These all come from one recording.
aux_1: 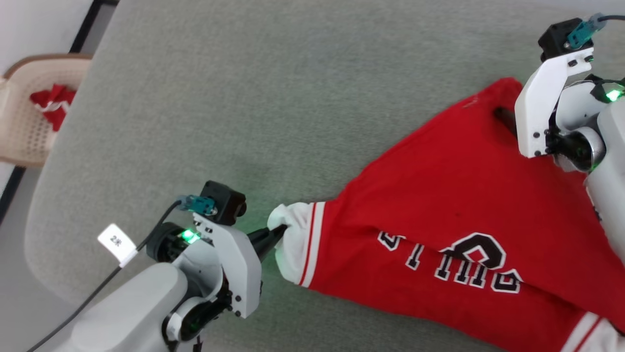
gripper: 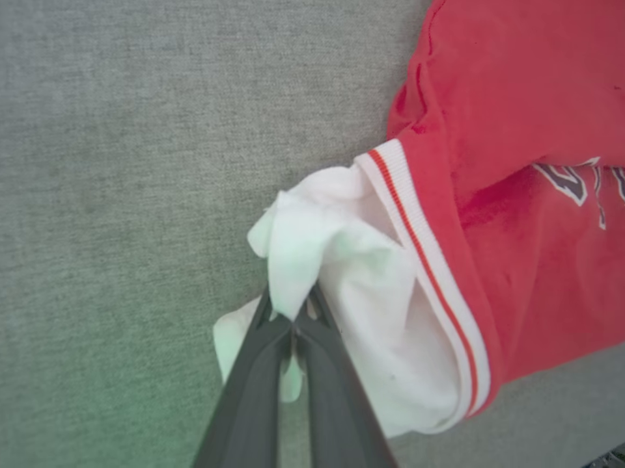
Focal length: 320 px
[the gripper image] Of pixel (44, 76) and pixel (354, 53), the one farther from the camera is pixel (354, 53).
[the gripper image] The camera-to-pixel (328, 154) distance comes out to 5.3 in.
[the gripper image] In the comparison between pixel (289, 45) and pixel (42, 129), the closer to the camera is pixel (42, 129).
